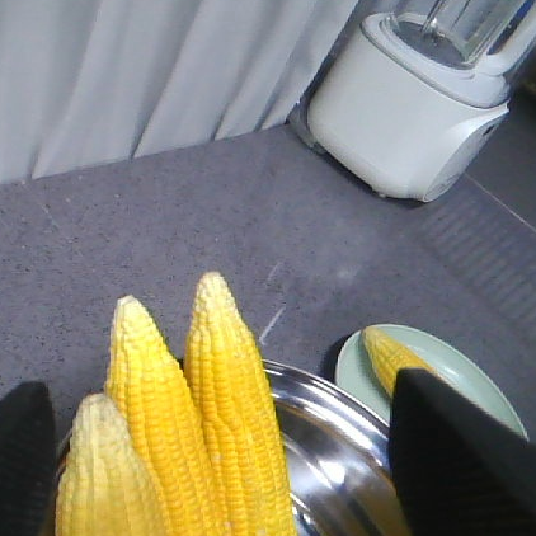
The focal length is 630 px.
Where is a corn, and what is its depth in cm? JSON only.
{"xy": [225, 371], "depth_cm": 32.1}
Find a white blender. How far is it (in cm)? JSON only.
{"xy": [410, 100], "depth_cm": 74.2}
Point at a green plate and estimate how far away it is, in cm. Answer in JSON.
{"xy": [456, 368], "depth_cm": 62.9}
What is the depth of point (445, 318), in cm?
73.1
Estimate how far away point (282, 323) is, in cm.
61.9
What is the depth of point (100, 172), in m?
0.679
